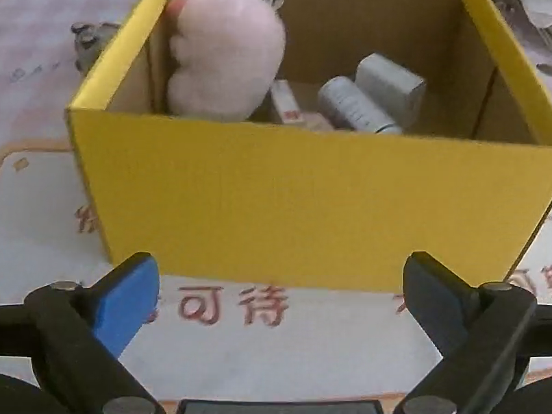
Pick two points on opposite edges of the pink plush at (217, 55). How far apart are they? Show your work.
True span ≈ 7.8 cm
Endpoints: (173, 56), (282, 55)
Span in pixels = √((282 − 173)² + (56 − 55)²) = 109 px
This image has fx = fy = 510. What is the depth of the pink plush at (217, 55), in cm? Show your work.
Depth = focal length × true span ÷ span in pixels = 510 × 7.8 ÷ 109 = 36.5 cm
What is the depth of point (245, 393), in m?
0.241
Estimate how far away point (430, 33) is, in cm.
41.0
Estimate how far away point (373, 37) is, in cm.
41.8
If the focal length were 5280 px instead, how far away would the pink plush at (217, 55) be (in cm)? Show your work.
Depth = focal length × true span ÷ span in pixels = 5280 × 7.8 ÷ 109 = 377.8 cm
